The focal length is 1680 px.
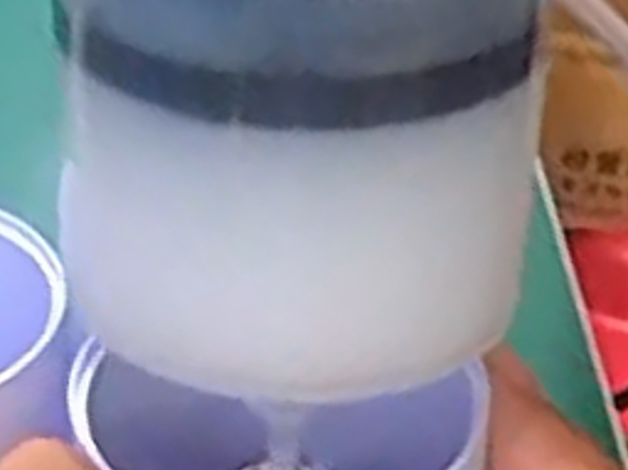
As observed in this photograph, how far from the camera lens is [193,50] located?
0.527ft

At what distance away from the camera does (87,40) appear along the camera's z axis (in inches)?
6.66

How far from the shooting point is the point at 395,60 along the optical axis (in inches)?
6.31

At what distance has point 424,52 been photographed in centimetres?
16.1

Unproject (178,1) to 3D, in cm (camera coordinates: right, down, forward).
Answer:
(-1.3, -2.2, 15.9)

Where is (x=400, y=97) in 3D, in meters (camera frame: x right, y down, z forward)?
(0.008, -0.013, 0.163)

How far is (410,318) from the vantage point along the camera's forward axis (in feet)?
0.584

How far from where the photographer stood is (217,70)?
0.161m

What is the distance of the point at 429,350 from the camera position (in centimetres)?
18.0

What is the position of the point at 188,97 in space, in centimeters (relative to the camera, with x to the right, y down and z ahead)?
(-1.2, -1.3, 16.3)

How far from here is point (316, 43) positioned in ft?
0.518

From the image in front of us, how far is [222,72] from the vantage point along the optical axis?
0.160 m
